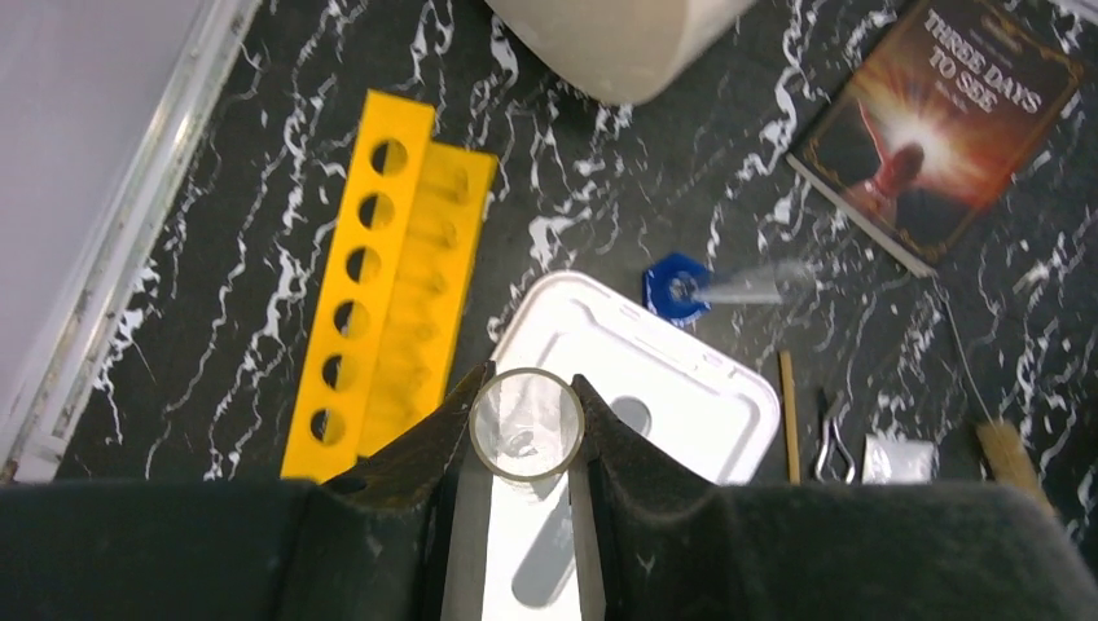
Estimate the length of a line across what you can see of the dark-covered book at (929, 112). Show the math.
Physical size: about 14.5 cm
Endpoints: (865, 61), (1011, 179)
Apparent size = sqrt((1011 - 865)^2 + (179 - 61)^2) = 188 px
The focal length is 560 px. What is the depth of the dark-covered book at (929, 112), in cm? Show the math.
Distance from the camera = focal length * physical size / apparent size = 560 * 14.5 / 188 = 43.2 cm
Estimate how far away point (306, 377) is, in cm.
32.1
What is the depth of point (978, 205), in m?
0.43
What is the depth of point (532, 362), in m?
0.41
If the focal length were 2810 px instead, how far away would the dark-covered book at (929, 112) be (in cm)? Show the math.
Distance from the camera = focal length * physical size / apparent size = 2810 * 14.5 / 188 = 216.7 cm
